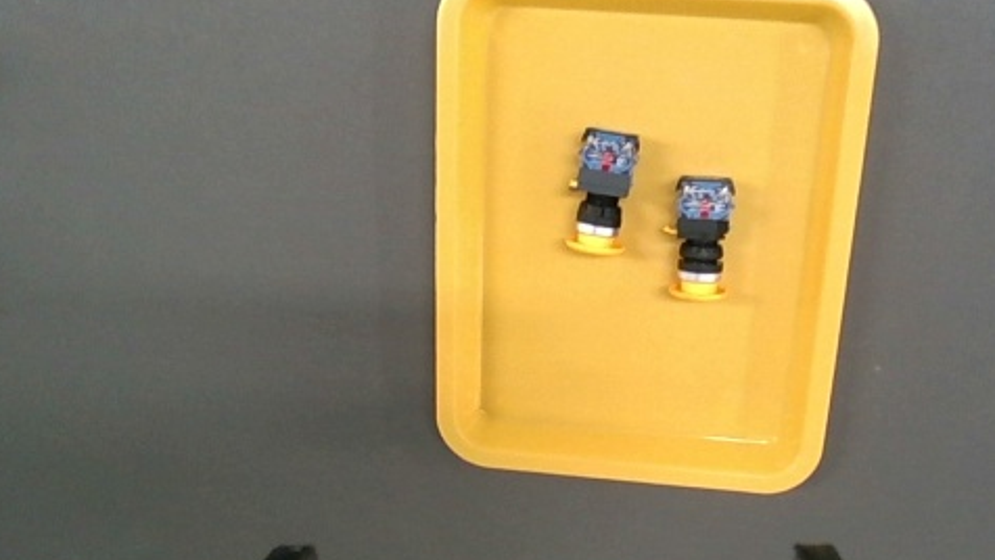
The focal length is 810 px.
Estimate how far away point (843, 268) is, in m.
0.511
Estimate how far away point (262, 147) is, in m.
0.555
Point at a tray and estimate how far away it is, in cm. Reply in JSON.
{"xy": [504, 370], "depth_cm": 57.9}
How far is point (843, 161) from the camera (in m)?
0.495
